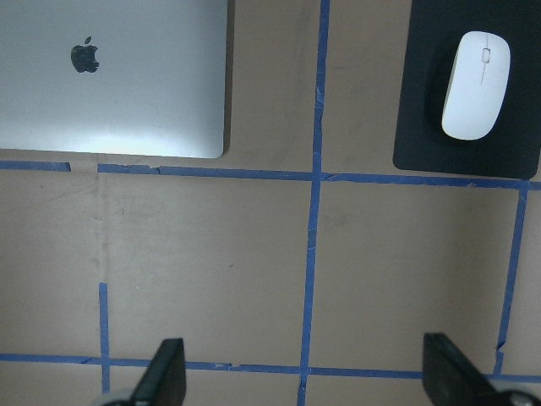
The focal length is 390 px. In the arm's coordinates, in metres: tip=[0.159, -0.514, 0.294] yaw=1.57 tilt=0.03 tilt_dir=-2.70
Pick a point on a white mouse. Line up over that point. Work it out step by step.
White mouse: at (479, 74)
Going straight down, the gripper lands at: (286, 230)
Error right in the image ~ 0.202 m
Error up in the image ~ 0.165 m
Image right, in the arm's axes = (cos(yaw), sin(yaw)) = (cos(1.57), sin(1.57)) = (0.001, 1.000)
Image up, in the arm's axes = (-sin(yaw), cos(yaw)) = (-1.000, 0.001)
Move = error right * image right + error up * image up = 0.202 * (0.001, 1.000) + 0.165 * (-1.000, 0.001) = (-0.165, 0.202) m
Target = tip + move = (0.159, -0.514) + (-0.165, 0.202) = (-0.006, -0.312) m
Distance to move = sqrt((-0.165)**2 + 0.202**2) = 0.261 m
Lined up already (within 0.02 m)? 0.261 >= 0.02, so no
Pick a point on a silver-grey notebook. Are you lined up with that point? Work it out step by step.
Silver-grey notebook: at (106, 76)
Going straight down, the gripper lands at: (286, 230)
Error right in the image ~ -0.193 m
Error up in the image ~ 0.178 m
Image right, in the arm's axes = (cos(yaw), sin(yaw)) = (cos(1.57), sin(1.57)) = (0.001, 1.000)
Image up, in the arm's axes = (-sin(yaw), cos(yaw)) = (-1.000, 0.001)
Move = error right * image right + error up * image up = -0.193 * (0.001, 1.000) + 0.178 * (-1.000, 0.001) = (-0.178, -0.193) m
Target = tip + move = (0.159, -0.514) + (-0.178, -0.193) = (-0.019, -0.707) m
Distance to move = sqrt((-0.178)**2 + (-0.193)**2) = 0.263 m
Lined up (within 0.02 m)? 0.263 >= 0.02, so no
